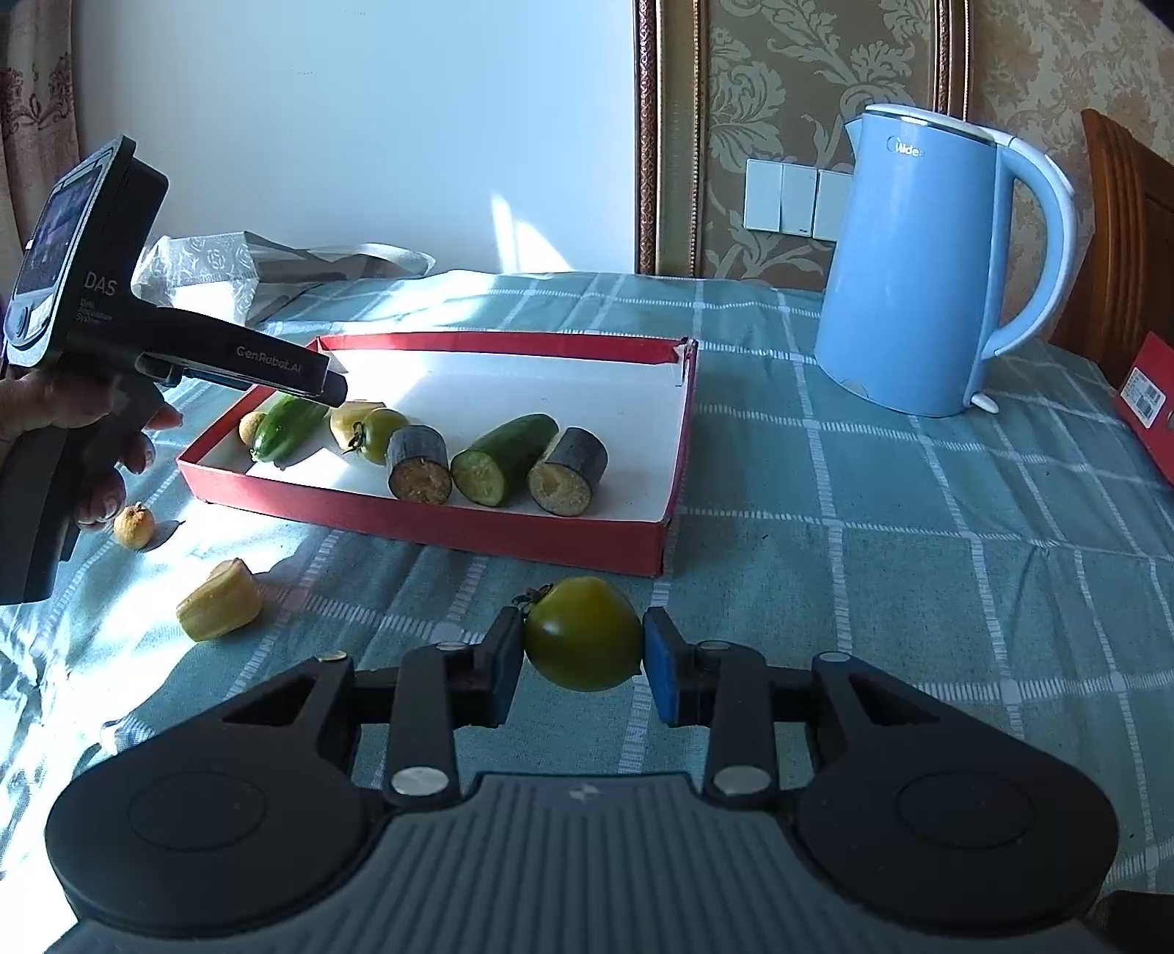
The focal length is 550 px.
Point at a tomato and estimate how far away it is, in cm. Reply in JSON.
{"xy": [584, 635], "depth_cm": 12.9}
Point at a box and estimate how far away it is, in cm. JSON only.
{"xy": [654, 547], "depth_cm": 23.8}
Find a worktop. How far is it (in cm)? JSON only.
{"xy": [881, 588], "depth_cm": 24.1}
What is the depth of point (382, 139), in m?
0.657
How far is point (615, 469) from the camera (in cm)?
31.5
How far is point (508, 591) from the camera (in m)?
0.252
